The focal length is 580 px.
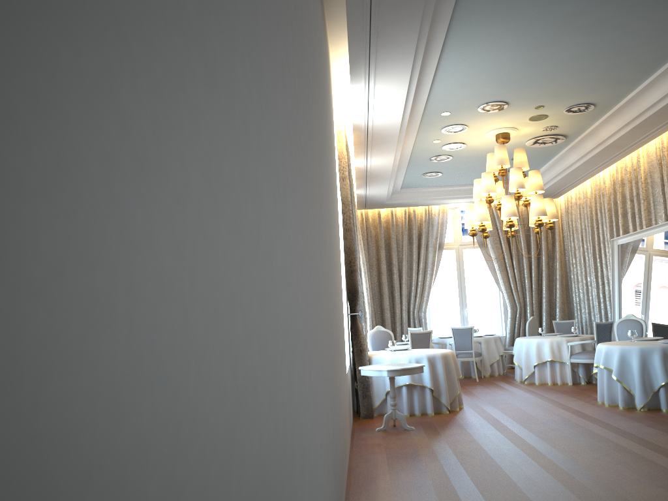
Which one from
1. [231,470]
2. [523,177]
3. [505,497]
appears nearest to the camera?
[231,470]

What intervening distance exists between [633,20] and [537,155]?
5218 mm

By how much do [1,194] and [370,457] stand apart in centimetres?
580

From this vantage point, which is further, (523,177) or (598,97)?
(523,177)

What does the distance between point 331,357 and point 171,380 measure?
313 cm

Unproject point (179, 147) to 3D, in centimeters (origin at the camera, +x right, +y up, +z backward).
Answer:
(-19, 13, -71)

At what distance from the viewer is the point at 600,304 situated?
1237 cm

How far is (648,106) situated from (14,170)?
9230mm

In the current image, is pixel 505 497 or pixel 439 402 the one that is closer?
pixel 505 497

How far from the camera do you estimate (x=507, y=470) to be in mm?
5042

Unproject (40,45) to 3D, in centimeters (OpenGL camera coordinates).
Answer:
(-20, 14, -40)

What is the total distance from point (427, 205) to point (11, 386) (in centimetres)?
1419

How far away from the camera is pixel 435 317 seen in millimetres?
20888

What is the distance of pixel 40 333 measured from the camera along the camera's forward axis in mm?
383

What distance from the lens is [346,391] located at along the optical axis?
595 cm

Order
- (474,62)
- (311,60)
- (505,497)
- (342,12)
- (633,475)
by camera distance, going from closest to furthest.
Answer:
(311,60)
(505,497)
(633,475)
(342,12)
(474,62)

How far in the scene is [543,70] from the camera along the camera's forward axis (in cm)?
720

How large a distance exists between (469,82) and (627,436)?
14.9 feet

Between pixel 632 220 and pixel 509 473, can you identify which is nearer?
pixel 509 473

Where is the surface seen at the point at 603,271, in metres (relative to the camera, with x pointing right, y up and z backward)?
(5.59, -0.44, -11.98)

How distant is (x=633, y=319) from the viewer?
365 inches

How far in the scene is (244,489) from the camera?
3.18ft

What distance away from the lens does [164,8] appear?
2.23ft
